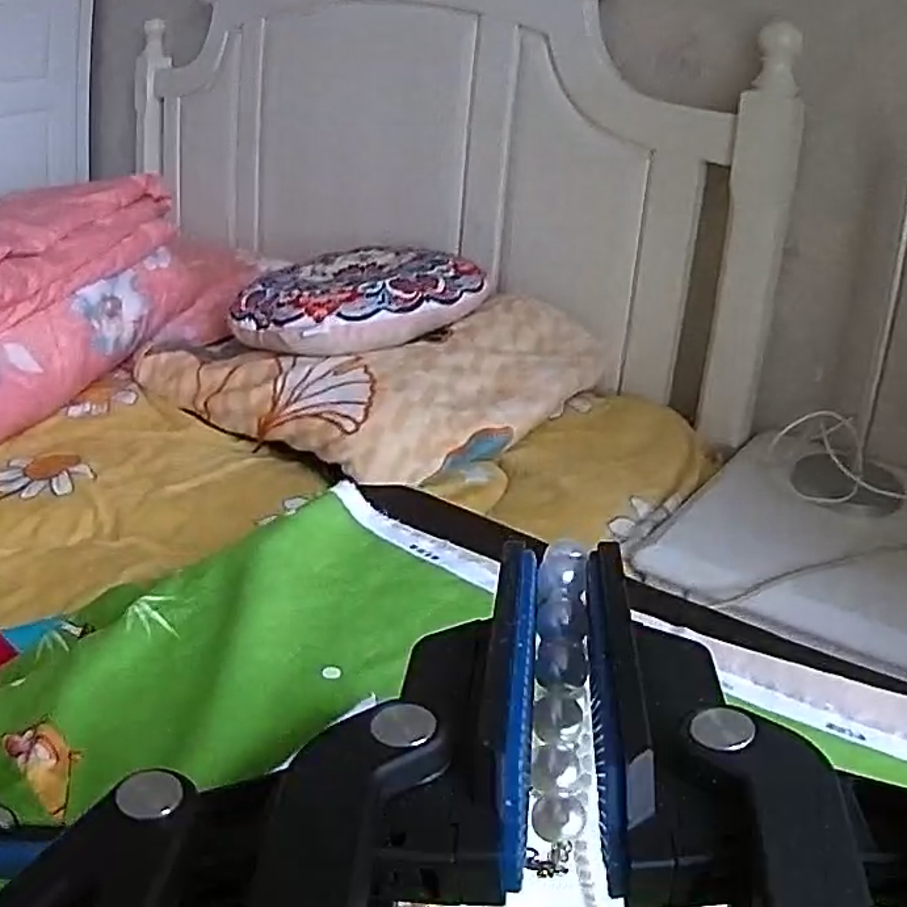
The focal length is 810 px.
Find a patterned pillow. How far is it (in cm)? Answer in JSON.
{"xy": [370, 294], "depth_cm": 104.8}
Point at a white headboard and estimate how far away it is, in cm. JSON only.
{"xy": [378, 87], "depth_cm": 132.9}
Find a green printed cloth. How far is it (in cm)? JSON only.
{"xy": [210, 674], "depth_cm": 39.8}
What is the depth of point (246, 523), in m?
0.836
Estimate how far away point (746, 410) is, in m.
1.123
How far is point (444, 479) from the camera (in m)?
0.932
